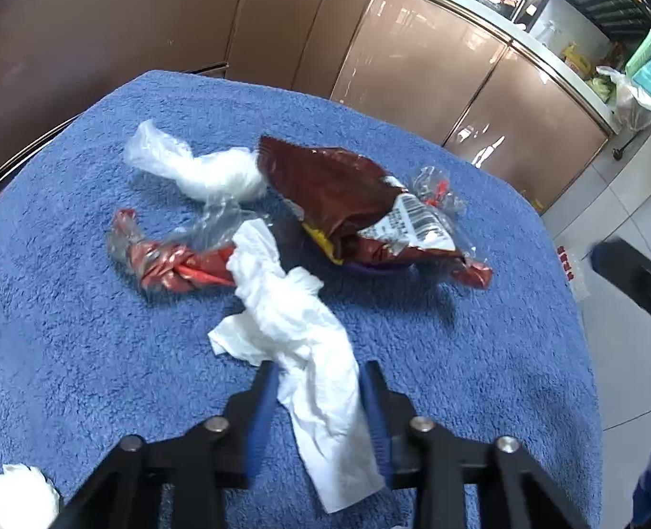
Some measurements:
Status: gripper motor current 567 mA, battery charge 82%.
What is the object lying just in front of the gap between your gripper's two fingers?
A crumpled white tissue
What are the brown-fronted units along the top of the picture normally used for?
They are cabinets, normally used for storing household items.
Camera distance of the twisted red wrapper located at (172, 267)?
roughly 11.4 cm
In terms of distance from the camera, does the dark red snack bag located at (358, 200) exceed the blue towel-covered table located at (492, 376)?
no
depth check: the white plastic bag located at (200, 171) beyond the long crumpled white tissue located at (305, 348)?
yes
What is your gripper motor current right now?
567 mA
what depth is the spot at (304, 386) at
roughly 11.1 cm
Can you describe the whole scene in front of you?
You are looking down at a surface covered with a fuzzy blue cloth, with crumpled wrappers, a dark red packet, clear and white plastic and a white tissue on it. Your black gripper reaches in from the bottom edge. Behind the surface are glossy brown cabinets, with pale floor tiles on the right.
